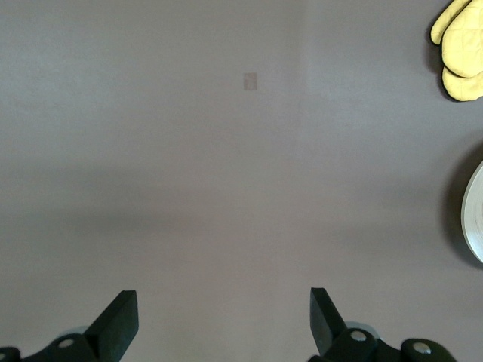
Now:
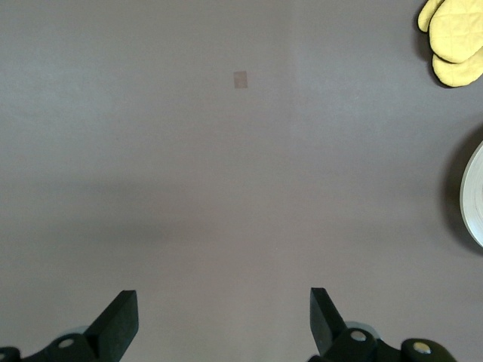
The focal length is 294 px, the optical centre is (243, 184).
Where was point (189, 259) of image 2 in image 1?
[188, 262]
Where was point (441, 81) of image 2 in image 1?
[450, 94]
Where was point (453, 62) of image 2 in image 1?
[463, 76]
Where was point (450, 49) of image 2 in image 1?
[462, 63]
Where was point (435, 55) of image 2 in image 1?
[445, 68]
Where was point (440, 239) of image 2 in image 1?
[438, 251]
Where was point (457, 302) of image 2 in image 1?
[451, 313]
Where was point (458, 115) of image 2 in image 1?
[463, 129]
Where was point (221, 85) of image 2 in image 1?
[230, 86]
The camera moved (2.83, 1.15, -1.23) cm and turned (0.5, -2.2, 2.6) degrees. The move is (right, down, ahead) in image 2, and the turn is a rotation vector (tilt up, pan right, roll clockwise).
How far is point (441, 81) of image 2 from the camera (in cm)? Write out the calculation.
In image 1: (450, 94)
Lens distortion: small
With the camera's turn undone = (450, 94) rotated by (-0.5, 2.2, -2.6) degrees = (462, 85)
Parallax in x = 462 - 441 = 21 px
Pixels from centre = 462 - 243 = 219 px
Depth = (focal length · move right - pixels from centre · move ahead) / parallax = (294 · 2.83 - 219 · (-1.23)) / 21 = (832.02 - (-269.37)) / 21 = 1101.39 / 21 = 52.4 cm
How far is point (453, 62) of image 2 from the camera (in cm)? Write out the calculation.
In image 1: (463, 76)
Lens distortion: small
With the camera's turn undone = (463, 76) rotated by (-0.5, 2.2, -2.6) degrees = (475, 65)
Parallax in x = 475 - 453 = 22 px
Pixels from centre = 475 - 243 = 232 px
Depth = (focal length · move right - pixels from centre · move ahead) / parallax = (294 · 2.83 - 232 · (-1.23)) / 22 = (832.02 - (-285.36)) / 22 = 1117.38 / 22 = 50.8 cm
